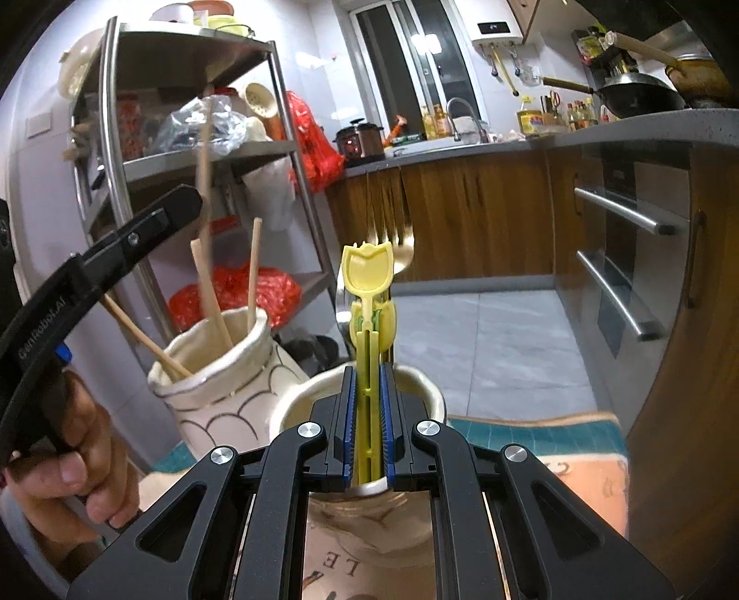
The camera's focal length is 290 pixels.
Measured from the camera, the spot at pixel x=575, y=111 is 38.0 inches away.
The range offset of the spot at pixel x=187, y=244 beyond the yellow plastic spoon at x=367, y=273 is 25.4 inches.
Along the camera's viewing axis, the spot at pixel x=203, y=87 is 26.7 inches out.
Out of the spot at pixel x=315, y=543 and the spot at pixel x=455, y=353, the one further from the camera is the spot at pixel x=455, y=353.
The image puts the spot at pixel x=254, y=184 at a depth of 33.3 inches.
